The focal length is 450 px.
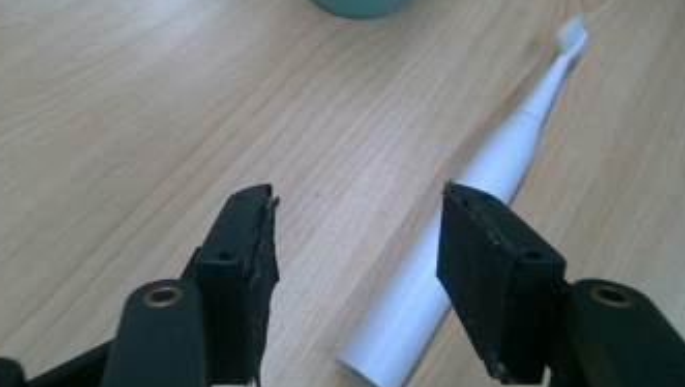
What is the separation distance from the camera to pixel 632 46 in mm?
279

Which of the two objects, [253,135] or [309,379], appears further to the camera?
[253,135]

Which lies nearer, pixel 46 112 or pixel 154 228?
pixel 154 228

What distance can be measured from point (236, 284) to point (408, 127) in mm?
185

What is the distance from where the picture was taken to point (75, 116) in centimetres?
23.3

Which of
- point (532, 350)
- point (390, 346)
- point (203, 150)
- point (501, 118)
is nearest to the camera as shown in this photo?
point (532, 350)

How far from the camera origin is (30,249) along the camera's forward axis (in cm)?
19.6

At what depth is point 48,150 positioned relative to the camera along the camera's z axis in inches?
8.73

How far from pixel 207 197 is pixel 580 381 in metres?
0.180

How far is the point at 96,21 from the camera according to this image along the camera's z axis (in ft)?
0.877

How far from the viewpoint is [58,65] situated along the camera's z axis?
24.9 centimetres

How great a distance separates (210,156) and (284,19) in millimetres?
107

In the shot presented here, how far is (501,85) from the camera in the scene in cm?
25.9

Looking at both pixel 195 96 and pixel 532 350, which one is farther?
pixel 195 96

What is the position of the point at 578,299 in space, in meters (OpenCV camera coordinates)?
(0.035, 0.016, 0.069)

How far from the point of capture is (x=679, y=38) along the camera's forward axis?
0.284 m

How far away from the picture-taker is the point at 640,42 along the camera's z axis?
0.281 metres

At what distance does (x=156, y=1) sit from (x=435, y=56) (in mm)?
179

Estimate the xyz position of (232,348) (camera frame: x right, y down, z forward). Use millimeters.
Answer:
(-18, 26, 74)

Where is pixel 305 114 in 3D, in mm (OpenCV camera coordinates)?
(-20, -42, 242)

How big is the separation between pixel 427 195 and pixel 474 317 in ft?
0.462

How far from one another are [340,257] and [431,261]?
41 millimetres

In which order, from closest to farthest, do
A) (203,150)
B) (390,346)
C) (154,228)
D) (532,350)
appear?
1. (532,350)
2. (390,346)
3. (154,228)
4. (203,150)
